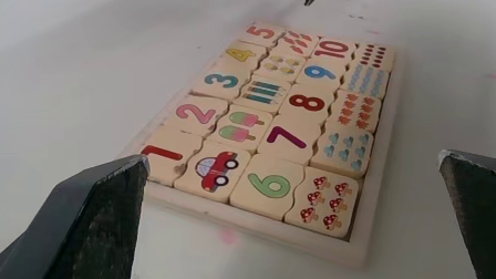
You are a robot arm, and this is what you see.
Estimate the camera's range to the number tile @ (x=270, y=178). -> 0.210 meters.
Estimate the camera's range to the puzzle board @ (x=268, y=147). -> 0.228 meters.
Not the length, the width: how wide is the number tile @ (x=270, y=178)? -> 0.026 meters.
